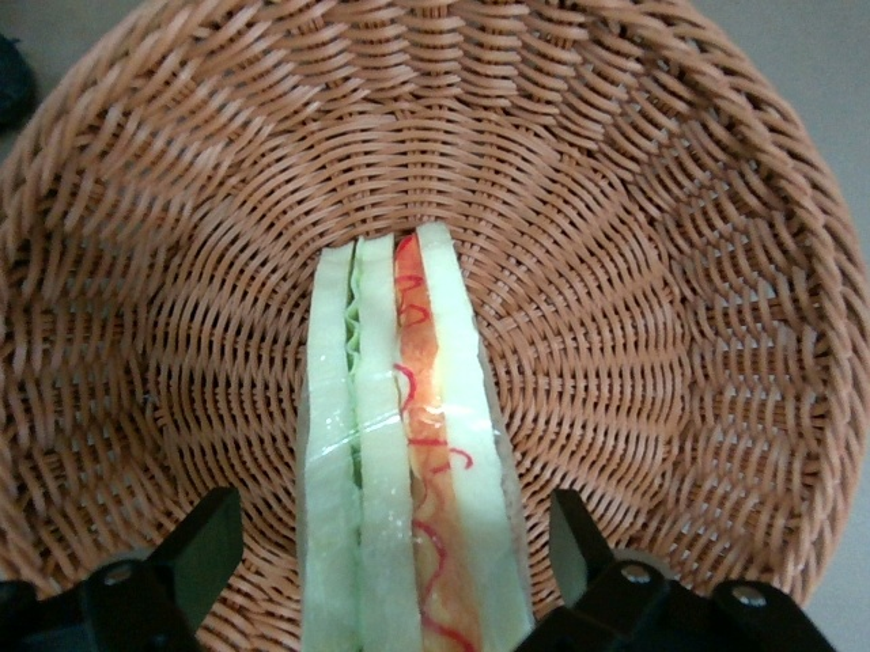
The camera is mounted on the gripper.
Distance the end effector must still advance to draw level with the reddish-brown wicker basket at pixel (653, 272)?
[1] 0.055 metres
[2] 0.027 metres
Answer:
[1] 0.055 metres
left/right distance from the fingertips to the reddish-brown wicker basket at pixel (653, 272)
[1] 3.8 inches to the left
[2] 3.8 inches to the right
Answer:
[2] 3.8 inches to the right
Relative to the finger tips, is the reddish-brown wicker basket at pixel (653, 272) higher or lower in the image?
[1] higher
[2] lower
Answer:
[1] higher
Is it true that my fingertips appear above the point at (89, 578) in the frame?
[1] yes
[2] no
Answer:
[1] yes
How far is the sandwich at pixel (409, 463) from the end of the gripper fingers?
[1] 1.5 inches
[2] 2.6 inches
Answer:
[1] 1.5 inches
